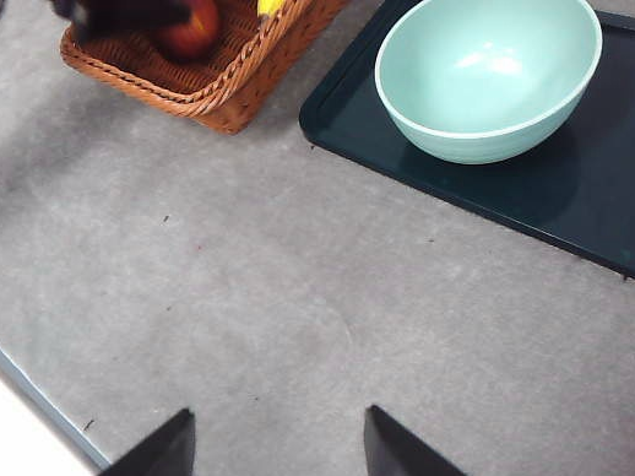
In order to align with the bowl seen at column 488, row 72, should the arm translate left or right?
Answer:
right
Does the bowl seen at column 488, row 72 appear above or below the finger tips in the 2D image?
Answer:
above
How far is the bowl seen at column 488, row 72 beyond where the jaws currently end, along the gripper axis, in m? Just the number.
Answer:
0.292
